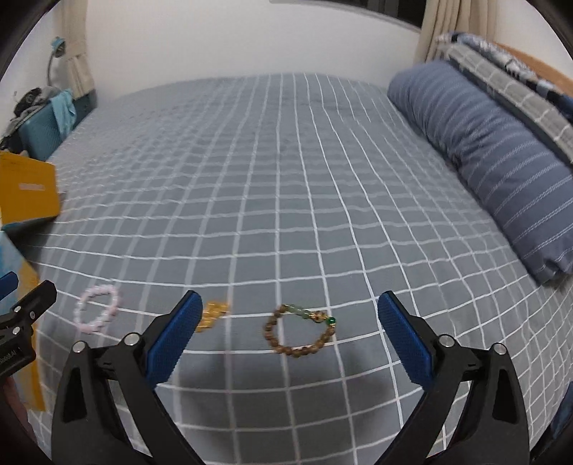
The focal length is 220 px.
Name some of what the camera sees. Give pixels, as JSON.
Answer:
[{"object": "striped blue pillow", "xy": [494, 156]}, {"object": "folded blanket", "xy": [499, 74]}]

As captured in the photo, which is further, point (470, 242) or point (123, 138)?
point (123, 138)

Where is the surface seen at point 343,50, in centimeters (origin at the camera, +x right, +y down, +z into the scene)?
(22.5, -79.8, 70.4)

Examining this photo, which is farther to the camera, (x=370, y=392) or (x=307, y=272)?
(x=307, y=272)

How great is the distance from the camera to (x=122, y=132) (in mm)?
524

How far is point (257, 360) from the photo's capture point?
16.8 cm

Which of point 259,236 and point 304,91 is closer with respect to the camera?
point 259,236

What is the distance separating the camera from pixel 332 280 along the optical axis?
22.9 cm

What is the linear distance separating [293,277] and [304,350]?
0.263 ft

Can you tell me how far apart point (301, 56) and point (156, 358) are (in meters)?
1.051

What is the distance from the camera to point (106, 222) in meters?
0.263

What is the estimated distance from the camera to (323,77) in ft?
2.472

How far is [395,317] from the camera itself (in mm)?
91

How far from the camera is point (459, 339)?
17.6cm

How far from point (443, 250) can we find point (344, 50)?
3.070 ft

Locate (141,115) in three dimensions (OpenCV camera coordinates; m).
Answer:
(-0.552, -0.429, 0.583)

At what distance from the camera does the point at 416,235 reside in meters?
0.285

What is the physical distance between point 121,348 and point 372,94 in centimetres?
97.1
